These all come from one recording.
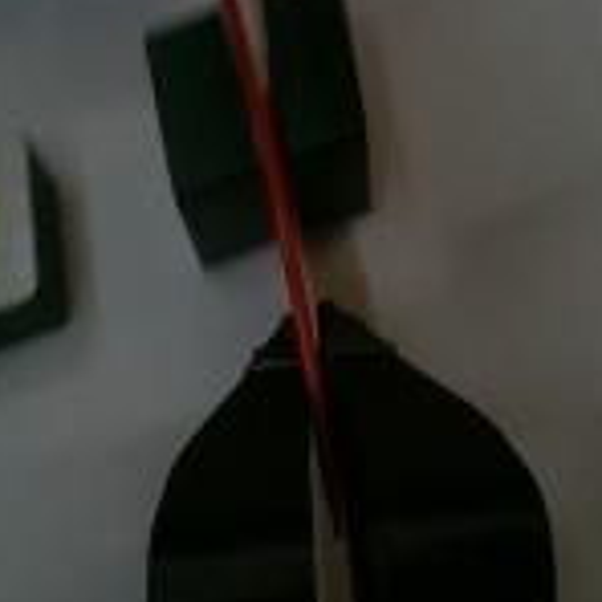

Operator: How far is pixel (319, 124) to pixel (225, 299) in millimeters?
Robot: Roughly 50 mm.
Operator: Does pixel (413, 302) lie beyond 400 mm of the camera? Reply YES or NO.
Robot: NO.
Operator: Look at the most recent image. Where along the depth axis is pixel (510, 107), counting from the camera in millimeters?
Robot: Roughly 180 mm.
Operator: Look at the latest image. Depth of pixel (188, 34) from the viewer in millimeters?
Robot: Roughly 146 mm.
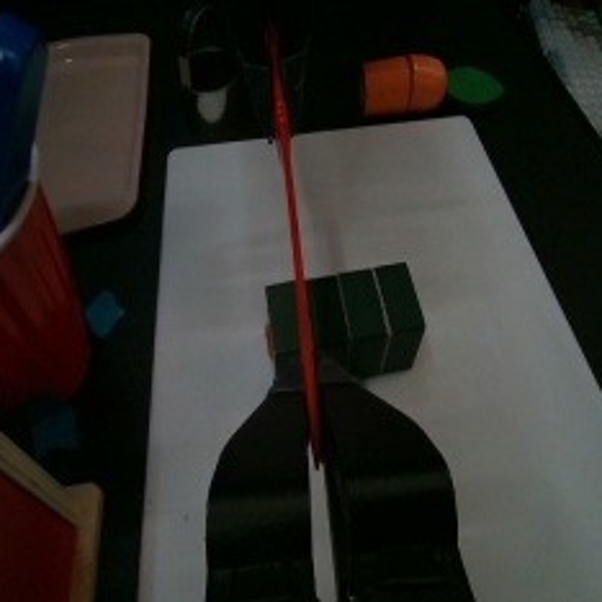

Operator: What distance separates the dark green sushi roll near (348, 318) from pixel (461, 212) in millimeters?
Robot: Roughly 145 mm.
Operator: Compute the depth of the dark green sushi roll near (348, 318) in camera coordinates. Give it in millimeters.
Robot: Roughly 217 mm.
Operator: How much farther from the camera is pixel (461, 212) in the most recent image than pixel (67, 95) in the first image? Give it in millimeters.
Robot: 117 mm.
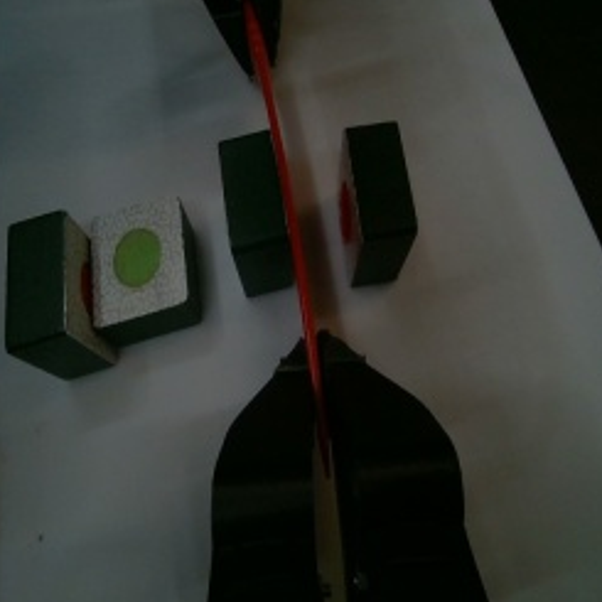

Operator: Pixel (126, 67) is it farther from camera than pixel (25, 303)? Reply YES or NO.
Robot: YES.
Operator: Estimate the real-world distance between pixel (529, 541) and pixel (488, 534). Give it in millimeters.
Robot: Roughly 14 mm.
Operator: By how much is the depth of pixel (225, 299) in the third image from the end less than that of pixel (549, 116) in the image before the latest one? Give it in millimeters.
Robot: 196 mm.
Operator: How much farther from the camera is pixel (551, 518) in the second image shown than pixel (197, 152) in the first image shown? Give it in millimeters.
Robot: 57 mm.
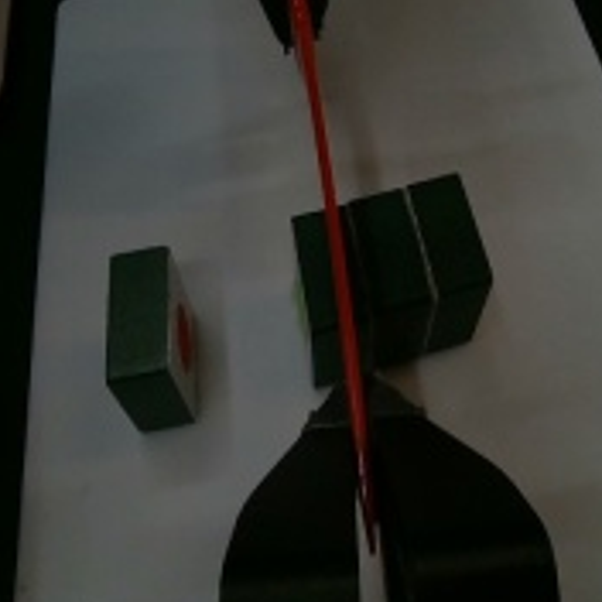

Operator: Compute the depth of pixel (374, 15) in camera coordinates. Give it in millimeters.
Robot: Roughly 262 mm.
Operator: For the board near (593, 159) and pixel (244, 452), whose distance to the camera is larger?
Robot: The board near (593, 159).
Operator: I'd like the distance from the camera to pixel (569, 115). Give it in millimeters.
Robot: Roughly 229 mm.
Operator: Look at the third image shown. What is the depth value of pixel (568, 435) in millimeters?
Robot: Roughly 141 mm.
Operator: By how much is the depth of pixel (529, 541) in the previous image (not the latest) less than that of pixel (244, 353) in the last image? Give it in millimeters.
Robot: 64 mm.
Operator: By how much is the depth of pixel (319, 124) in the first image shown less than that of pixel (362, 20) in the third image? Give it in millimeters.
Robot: 58 mm.
